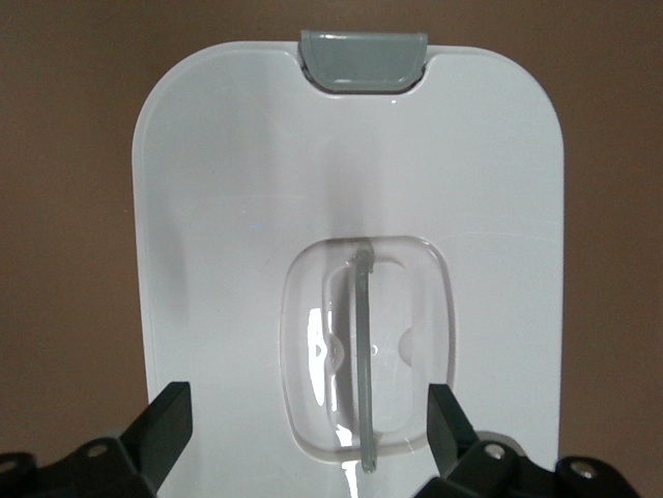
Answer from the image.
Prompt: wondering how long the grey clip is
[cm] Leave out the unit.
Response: 6.2

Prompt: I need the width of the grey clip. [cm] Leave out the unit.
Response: 2.9

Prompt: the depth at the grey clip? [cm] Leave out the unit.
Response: 20.1

